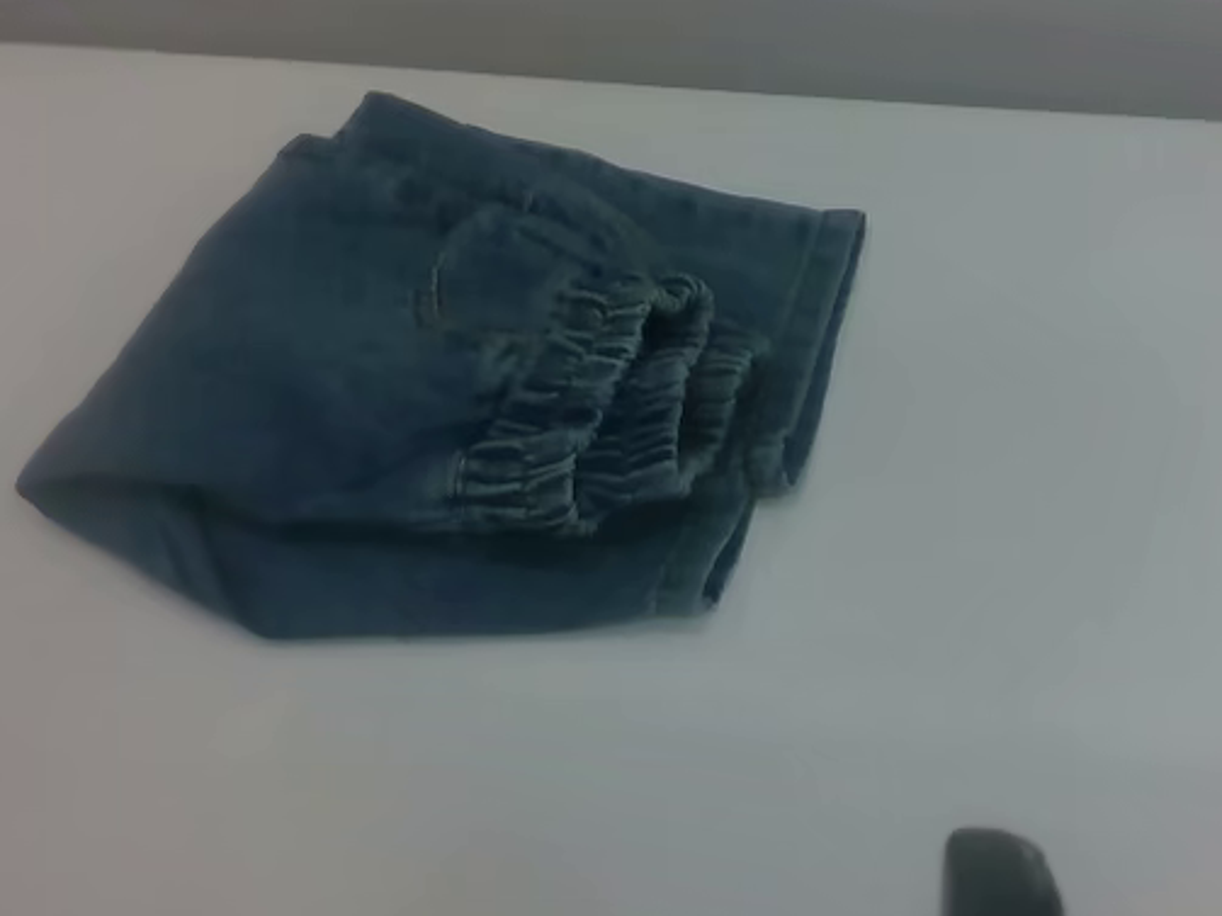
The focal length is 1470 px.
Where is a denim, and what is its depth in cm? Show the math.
Pixel: (467, 382)
Edges: (145, 321), (796, 482)
Apparent size = sqrt((796 - 145)^2 + (482 - 321)^2) = 671 px
True size ≈ 27.0 cm
Depth = focal length * true size / apparent size = 1470 * 27.0 / 671 = 59.2 cm
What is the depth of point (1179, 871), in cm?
48.3
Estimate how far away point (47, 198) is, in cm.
72.5
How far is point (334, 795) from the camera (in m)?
0.506
